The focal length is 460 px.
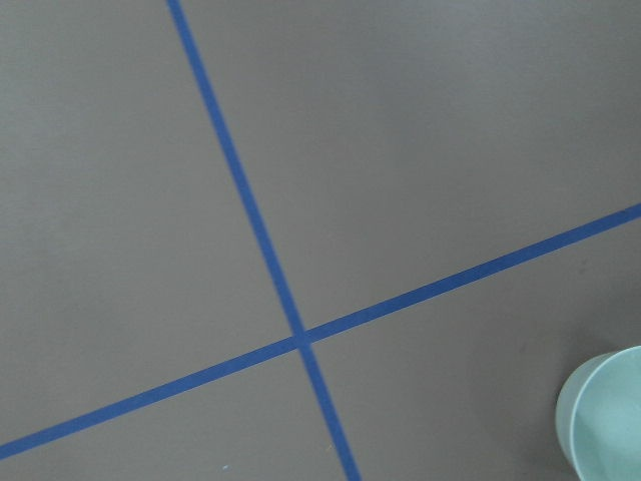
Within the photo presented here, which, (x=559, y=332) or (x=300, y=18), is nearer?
(x=559, y=332)

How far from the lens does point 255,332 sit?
364 mm

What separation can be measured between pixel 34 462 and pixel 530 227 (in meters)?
0.428

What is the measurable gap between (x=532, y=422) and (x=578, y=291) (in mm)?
108

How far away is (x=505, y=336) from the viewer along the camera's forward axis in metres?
0.362

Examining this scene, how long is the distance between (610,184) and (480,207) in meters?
0.106

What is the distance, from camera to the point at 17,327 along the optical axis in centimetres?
36.6

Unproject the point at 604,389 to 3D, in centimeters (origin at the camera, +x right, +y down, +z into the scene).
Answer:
(21.5, 11.1, 35.0)

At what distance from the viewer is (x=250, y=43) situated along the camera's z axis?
383mm

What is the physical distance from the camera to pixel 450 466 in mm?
354

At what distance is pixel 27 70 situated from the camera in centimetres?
38.3

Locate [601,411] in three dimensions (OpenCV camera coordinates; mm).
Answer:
(213, 128, 350)

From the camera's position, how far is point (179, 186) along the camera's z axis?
1.227 feet

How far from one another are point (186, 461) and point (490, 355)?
0.813 ft

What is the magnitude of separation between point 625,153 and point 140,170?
0.391 m

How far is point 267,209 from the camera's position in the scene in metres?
0.372

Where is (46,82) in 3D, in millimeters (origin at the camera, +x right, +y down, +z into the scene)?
(-226, -132, 382)

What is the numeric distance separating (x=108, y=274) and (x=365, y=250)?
0.670 feet

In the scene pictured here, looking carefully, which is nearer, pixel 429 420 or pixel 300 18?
pixel 429 420

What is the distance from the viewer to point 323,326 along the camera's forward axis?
36.4 centimetres
